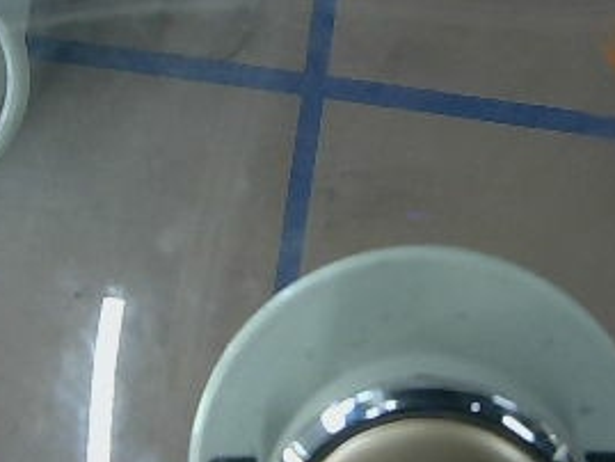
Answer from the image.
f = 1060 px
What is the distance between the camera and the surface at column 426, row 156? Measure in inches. 18.0 in
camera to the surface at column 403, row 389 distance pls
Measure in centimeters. 14.3 cm
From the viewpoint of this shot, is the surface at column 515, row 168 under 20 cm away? Nope
